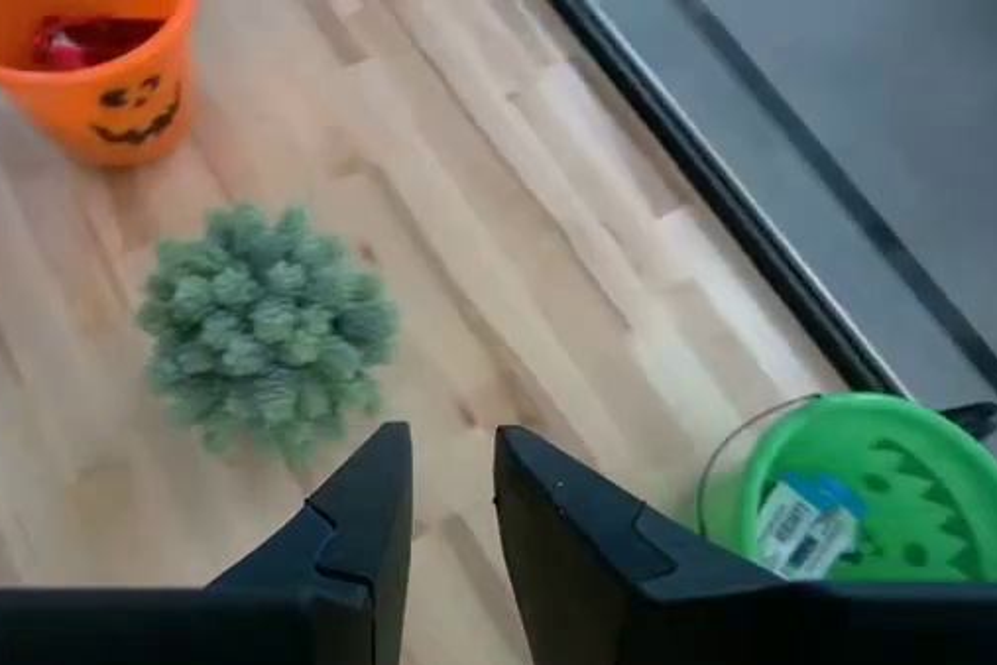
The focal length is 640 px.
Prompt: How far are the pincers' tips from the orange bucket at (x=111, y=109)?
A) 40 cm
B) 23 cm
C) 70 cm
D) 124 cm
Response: A

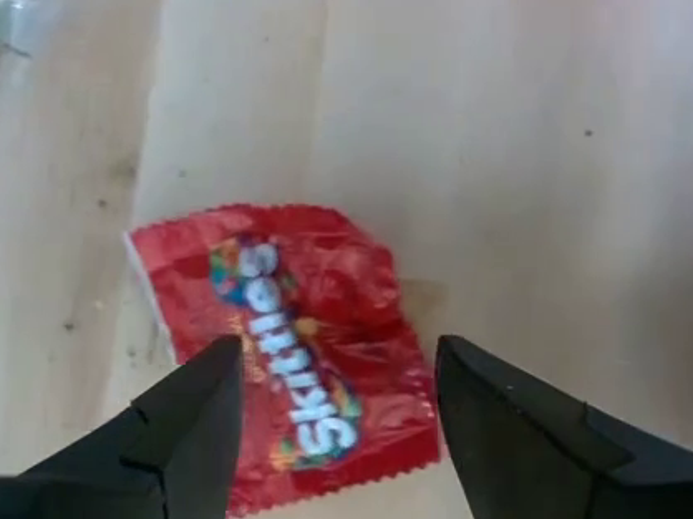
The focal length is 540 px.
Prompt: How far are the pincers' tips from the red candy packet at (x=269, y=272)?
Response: 4 cm

